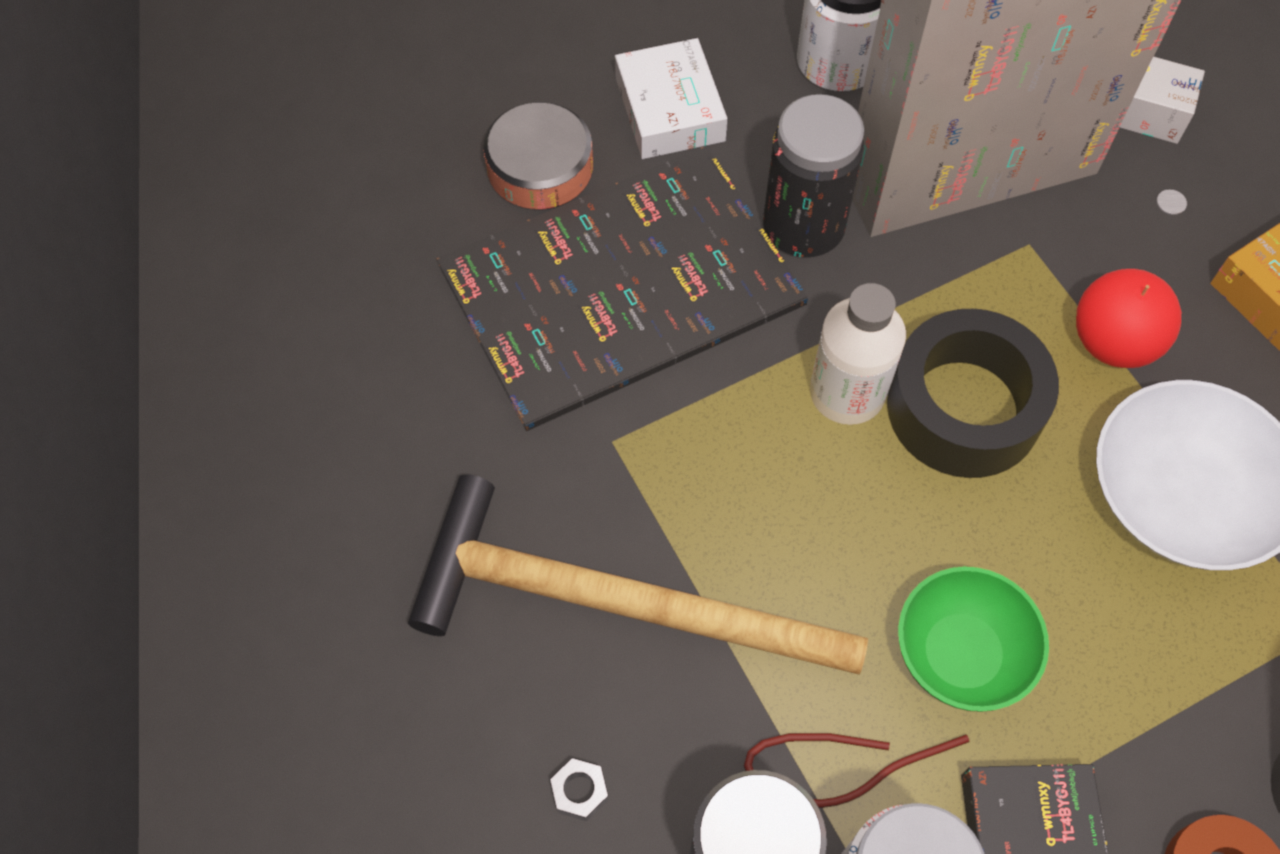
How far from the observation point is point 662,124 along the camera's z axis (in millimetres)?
1079

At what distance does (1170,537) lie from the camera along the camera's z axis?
3.109 feet

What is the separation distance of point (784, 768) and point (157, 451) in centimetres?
49.8

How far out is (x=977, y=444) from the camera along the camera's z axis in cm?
93.2

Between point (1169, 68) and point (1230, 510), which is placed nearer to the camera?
point (1230, 510)

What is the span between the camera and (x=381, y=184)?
1091 millimetres

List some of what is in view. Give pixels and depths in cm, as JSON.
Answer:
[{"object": "coin", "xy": [1171, 202], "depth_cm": 107.7}, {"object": "jar", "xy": [813, 175], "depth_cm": 96.3}]

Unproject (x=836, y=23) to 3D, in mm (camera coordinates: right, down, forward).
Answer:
(153, -313, 1058)

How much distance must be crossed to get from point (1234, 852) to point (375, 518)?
602 mm

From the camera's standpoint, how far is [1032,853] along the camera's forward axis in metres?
0.83

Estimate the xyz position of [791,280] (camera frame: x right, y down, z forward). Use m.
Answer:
(0.115, -0.111, 1.036)

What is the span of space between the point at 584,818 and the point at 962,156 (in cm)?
54.3

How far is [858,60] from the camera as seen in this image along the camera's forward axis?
1.09 m

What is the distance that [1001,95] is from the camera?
37.47 inches

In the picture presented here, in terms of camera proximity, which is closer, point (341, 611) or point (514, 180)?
point (341, 611)

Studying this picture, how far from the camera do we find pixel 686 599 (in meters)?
0.91

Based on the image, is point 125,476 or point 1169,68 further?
point 1169,68

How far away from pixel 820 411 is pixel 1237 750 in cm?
35.7
